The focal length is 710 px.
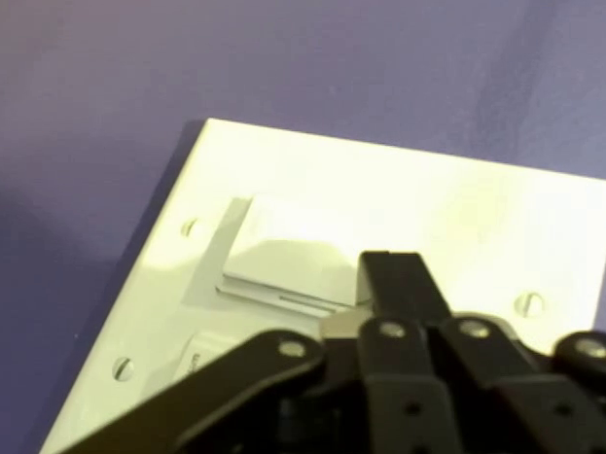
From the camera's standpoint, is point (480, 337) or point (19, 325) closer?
point (480, 337)

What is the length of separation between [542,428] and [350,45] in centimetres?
16.8

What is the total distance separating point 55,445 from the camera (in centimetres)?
19.3

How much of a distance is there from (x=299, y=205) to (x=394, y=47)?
0.065 m

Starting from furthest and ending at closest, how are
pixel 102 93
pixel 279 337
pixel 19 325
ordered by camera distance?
pixel 102 93 → pixel 19 325 → pixel 279 337

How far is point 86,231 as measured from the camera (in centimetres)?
22.7

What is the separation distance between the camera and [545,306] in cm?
17.8

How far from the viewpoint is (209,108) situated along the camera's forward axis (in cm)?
24.0

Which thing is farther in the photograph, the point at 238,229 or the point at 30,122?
the point at 30,122

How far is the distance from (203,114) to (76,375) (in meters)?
0.094

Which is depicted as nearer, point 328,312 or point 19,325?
point 328,312

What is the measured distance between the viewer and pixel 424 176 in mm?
204

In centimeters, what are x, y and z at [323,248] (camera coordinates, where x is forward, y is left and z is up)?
(20.1, -0.6, -0.6)

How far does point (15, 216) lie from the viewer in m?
0.236

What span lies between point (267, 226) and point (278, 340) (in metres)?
0.091

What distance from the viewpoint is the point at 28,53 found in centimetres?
27.5

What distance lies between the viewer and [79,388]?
0.200 meters

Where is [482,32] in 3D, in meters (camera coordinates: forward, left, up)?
(0.227, -0.056, 0.061)

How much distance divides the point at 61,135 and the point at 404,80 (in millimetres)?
120

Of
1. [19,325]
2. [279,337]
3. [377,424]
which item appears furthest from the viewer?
[19,325]

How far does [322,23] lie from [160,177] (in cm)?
7.7

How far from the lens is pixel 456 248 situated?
0.626 ft

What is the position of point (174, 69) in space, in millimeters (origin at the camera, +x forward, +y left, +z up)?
(252, 46, 56)
